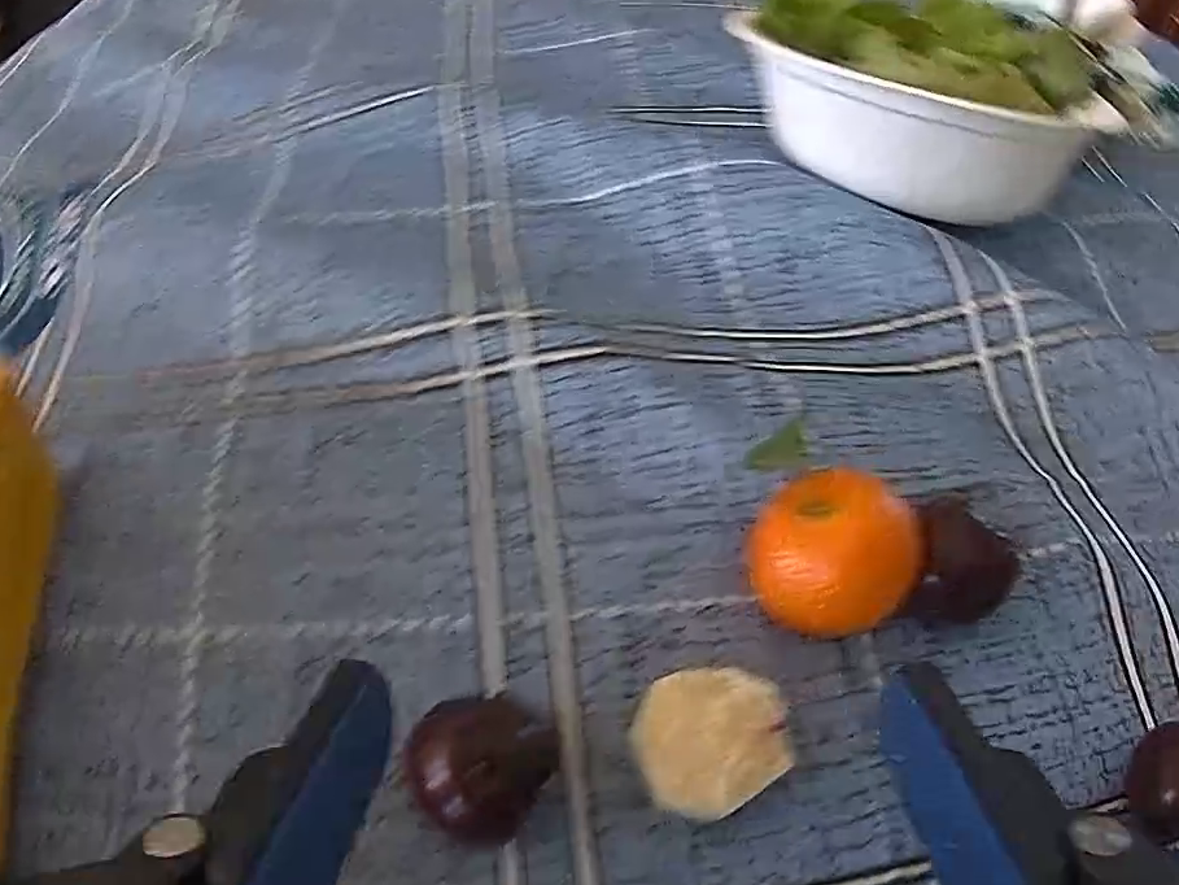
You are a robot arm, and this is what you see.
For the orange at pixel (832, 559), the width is 3.7 centimeters.
